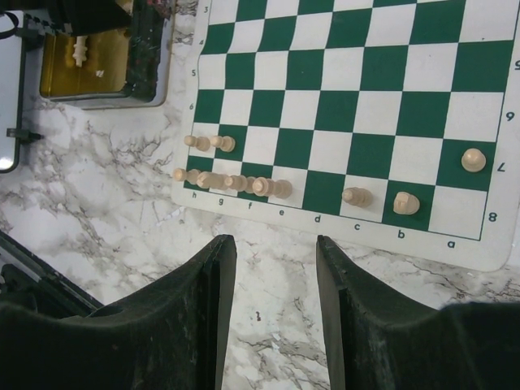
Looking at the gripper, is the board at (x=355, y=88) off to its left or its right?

right

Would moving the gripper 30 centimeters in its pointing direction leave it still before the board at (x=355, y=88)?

no

